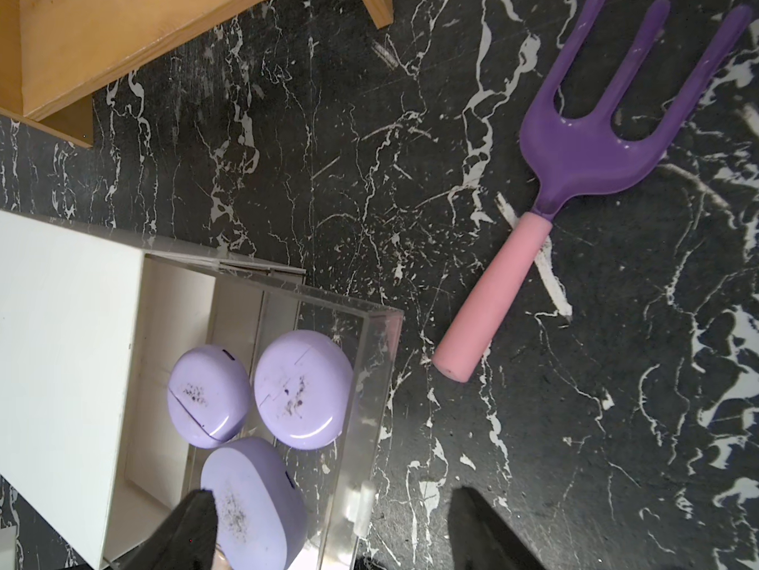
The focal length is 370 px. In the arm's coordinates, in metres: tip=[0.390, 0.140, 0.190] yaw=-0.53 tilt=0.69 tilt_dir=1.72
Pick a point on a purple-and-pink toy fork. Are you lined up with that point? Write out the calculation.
Purple-and-pink toy fork: at (580, 160)
Going straight down, the gripper lands at: (455, 388)
Error right in the picture: about 0.071 m
Error up in the picture: about 0.125 m
Picture right, in the arm's axes = (cos(yaw), sin(yaw)) = (cos(-0.53), sin(-0.53)) = (0.863, -0.506)
Picture up, in the arm's axes = (-sin(yaw), cos(yaw)) = (0.506, 0.863)
Move = error right * picture right + error up * picture up = 0.071 * (0.863, -0.506) + 0.125 * (0.506, 0.863) = (0.125, 0.072) m
New position = tip + move = (0.390, 0.140) + (0.125, 0.072) = (0.515, 0.212) m
Length of the move = sqrt(0.125^2 + 0.072^2) = 0.144 m
Lined up (within 0.02 m)? 0.144 >= 0.02, so no
